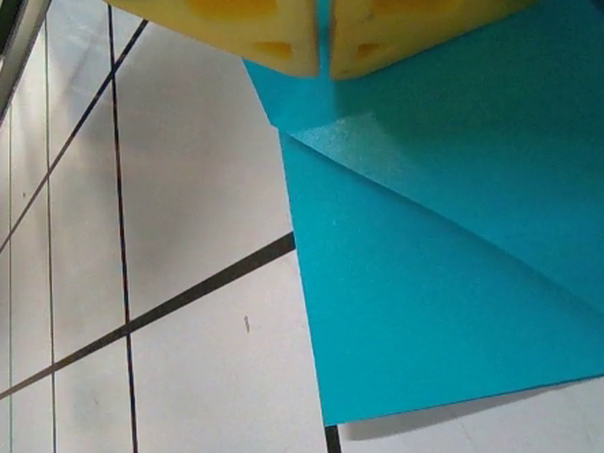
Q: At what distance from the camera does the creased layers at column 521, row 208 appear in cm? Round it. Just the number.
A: 7
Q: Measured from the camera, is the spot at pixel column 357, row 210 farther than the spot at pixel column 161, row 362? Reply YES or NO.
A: NO
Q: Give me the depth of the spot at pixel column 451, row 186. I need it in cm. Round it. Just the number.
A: 8
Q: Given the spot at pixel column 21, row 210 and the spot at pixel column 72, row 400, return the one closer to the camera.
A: spot at pixel column 72, row 400
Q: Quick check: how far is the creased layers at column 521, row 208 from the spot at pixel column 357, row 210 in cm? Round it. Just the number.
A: 3
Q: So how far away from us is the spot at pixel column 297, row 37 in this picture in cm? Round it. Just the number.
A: 8
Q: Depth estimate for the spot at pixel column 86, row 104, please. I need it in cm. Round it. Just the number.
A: 24
